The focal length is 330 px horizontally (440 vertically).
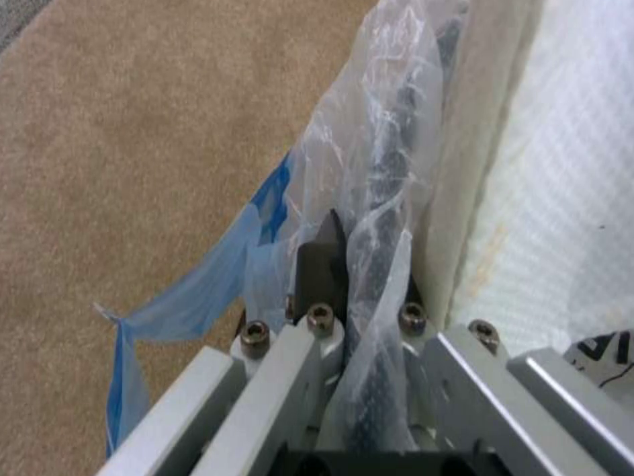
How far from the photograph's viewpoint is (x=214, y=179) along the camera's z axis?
1.281 ft

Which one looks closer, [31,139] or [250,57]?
[31,139]

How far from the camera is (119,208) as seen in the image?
0.348 m

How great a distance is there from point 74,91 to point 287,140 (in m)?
0.256

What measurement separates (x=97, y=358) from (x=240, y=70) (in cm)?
32.5

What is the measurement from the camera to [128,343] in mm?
308

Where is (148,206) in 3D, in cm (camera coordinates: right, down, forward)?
(-18.5, -2.6, 35.7)

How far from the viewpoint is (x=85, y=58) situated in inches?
15.79

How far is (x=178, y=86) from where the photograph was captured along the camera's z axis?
1.392 ft

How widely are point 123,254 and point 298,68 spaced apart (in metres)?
0.321

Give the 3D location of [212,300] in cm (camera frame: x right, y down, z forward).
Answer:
(-10.8, 4.8, 33.9)

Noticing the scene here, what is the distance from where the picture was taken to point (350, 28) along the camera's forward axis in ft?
1.942

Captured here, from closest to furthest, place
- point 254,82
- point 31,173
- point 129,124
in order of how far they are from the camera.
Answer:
point 31,173
point 129,124
point 254,82

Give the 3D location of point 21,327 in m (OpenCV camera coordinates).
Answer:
(-0.265, 0.061, 0.289)

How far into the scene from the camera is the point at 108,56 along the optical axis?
0.411m

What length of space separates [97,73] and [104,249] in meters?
0.182

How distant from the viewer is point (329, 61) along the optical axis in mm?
539

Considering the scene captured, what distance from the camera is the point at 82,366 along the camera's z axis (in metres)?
0.293

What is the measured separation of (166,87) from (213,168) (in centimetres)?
11.0

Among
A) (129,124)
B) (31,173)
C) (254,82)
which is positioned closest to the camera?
(31,173)

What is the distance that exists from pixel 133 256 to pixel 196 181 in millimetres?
93

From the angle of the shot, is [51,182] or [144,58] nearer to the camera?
[51,182]

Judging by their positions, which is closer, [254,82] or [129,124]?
[129,124]
